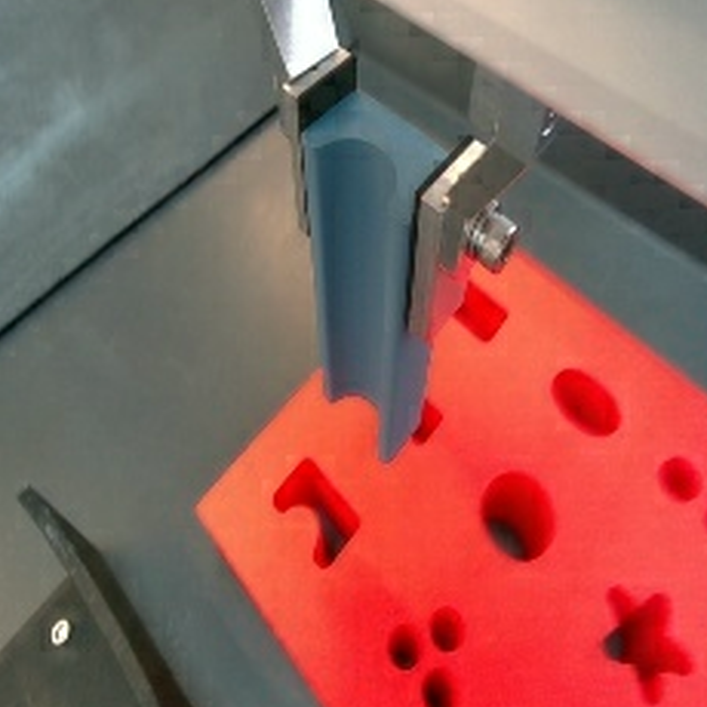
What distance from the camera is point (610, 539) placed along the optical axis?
0.765 feet

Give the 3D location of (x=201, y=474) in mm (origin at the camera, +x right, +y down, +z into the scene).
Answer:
(-98, 59, 309)

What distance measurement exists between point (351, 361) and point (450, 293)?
0.063 metres

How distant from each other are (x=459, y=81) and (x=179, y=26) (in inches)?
10.07

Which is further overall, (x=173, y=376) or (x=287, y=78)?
(x=173, y=376)

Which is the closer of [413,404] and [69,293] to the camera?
[413,404]

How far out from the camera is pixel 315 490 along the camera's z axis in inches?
10.71

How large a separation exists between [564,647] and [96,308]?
1.175ft

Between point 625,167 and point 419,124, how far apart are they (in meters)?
0.181

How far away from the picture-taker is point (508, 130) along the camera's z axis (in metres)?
0.104

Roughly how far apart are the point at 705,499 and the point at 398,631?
0.535 ft

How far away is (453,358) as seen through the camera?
0.283 m

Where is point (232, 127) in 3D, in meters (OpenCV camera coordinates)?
(-0.115, -0.160, 0.451)

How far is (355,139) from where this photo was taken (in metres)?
0.127

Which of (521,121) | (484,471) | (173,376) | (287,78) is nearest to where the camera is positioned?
(521,121)

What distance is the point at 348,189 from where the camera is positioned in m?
0.137

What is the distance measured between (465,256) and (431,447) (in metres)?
0.153

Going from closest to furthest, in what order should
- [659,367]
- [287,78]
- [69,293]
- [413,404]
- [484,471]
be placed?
[287,78]
[413,404]
[484,471]
[659,367]
[69,293]

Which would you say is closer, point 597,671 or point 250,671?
point 597,671

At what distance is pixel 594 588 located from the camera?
223mm

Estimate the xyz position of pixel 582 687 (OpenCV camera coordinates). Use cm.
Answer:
(9.9, 10.8, 20.6)

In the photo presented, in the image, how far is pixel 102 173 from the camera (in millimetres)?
396

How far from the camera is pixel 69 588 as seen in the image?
27.3cm
